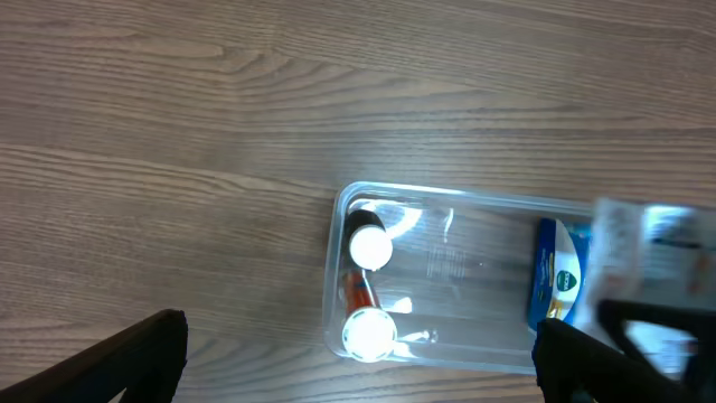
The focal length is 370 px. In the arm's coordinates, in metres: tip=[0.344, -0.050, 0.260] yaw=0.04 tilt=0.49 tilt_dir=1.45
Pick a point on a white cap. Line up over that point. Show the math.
White cap: at (369, 328)
Going straight down, the gripper lands at: (334, 243)
Offset right in the image ~ 0.014 m
Offset up in the image ~ -0.026 m
Image right, in the arm's axes = (cos(yaw), sin(yaw)) = (cos(0.04), sin(0.04)) = (0.999, 0.040)
Image up, in the arm's axes = (-sin(yaw), cos(yaw)) = (-0.040, 0.999)
Move = offset right * image right + offset up * image up = 0.014 * (0.999, 0.040) + (-0.026) * (-0.040, 0.999) = (0.015, -0.025) m
Goal = tip + move = (0.344, -0.050) + (0.015, -0.025) = (0.359, -0.075) m
Length of the move = sqrt(0.015**2 + (-0.025)**2) = 0.029 m
Lined up already (within 0.02 m)? 0.029 >= 0.02, so no
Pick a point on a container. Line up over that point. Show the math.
Container: at (451, 286)
Going straight down, the gripper lands at: (334, 243)
Offset right in the image ~ 0.119 m
Offset up in the image ~ -0.043 m
Image right, in the arm's axes = (cos(yaw), sin(yaw)) = (cos(0.04), sin(0.04)) = (0.999, 0.040)
Image up, in the arm's axes = (-sin(yaw), cos(yaw)) = (-0.040, 0.999)
Move = offset right * image right + offset up * image up = 0.119 * (0.999, 0.040) + (-0.043) * (-0.040, 0.999) = (0.121, -0.038) m
Goal = tip + move = (0.344, -0.050) + (0.121, -0.038) = (0.465, -0.088) m
Length of the move = sqrt(0.121**2 + (-0.038)**2) = 0.127 m
Lined up already (within 0.02 m)? 0.127 >= 0.02, so no
